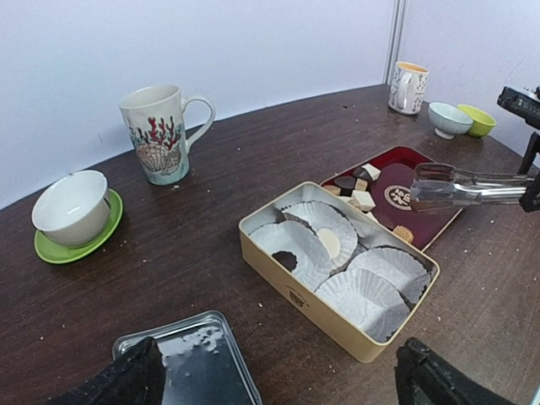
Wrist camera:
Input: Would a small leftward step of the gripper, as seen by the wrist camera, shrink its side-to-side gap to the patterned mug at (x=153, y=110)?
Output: Yes
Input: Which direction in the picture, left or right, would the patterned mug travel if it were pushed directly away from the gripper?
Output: Left
